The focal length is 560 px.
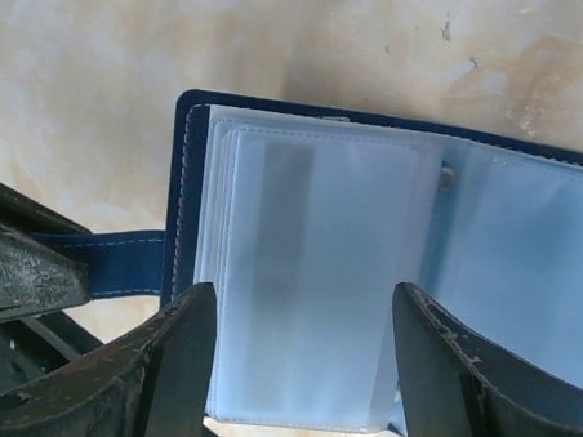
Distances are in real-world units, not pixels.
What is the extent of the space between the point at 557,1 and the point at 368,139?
6.0 cm

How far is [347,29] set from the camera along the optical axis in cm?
16.9

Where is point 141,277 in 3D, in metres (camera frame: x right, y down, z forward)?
(-0.042, 0.017, 0.157)

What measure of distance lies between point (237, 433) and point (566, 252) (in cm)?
14.7

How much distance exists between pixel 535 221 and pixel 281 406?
93 mm

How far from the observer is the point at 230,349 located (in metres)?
0.167

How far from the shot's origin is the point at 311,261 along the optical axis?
0.158 meters

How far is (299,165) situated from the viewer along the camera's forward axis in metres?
0.149

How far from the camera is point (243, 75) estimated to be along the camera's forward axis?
19.0 cm

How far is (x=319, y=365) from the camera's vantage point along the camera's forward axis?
0.168m

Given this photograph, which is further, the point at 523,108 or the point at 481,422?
the point at 523,108

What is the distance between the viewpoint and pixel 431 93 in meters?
0.160

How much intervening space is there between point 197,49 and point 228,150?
0.066 meters

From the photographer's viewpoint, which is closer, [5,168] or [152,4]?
[152,4]

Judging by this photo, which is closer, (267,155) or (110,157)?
(267,155)

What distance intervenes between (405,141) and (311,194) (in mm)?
29

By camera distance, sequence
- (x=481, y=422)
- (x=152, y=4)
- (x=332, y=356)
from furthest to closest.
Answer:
(x=152, y=4)
(x=332, y=356)
(x=481, y=422)

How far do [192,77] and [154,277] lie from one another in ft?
0.258

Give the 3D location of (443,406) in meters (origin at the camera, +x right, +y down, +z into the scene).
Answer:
(0.026, 0.032, 0.095)

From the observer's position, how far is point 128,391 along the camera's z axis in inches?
3.18

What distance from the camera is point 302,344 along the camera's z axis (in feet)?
0.545

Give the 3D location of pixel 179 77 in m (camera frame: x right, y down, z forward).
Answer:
(-0.040, -0.051, 0.203)

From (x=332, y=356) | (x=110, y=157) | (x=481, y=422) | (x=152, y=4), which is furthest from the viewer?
(x=110, y=157)
